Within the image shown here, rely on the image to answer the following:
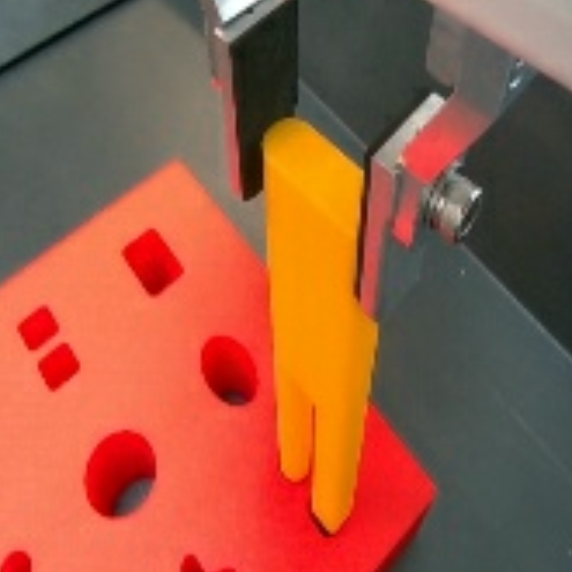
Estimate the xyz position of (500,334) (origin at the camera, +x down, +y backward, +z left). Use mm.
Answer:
(25, -363, -146)

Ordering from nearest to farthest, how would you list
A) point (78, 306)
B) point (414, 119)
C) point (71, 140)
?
point (414, 119)
point (78, 306)
point (71, 140)

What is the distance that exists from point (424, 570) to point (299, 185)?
0.216m

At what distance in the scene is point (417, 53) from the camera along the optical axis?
371mm

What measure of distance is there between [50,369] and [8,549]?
0.257 feet

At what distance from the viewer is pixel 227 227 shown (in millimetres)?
339

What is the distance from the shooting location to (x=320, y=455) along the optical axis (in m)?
0.214

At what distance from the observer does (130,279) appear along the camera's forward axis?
1.051ft

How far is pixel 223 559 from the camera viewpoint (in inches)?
9.75

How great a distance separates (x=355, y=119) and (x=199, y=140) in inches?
4.99

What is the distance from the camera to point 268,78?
144 millimetres

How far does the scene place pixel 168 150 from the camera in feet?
1.445

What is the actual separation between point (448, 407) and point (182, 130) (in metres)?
0.268

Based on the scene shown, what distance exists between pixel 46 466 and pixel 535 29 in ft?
0.873

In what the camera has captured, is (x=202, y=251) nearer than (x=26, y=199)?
Yes

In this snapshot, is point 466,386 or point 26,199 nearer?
point 466,386

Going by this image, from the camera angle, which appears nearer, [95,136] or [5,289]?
[5,289]

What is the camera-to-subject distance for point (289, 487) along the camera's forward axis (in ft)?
0.866

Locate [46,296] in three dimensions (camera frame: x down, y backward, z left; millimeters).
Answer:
(5, -314, 138)

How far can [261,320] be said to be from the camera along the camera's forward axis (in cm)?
30.8

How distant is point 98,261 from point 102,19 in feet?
0.886

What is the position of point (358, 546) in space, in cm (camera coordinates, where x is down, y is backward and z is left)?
(9.3, -25.2, -3.5)

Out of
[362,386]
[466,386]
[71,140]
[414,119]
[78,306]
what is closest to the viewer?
[414,119]
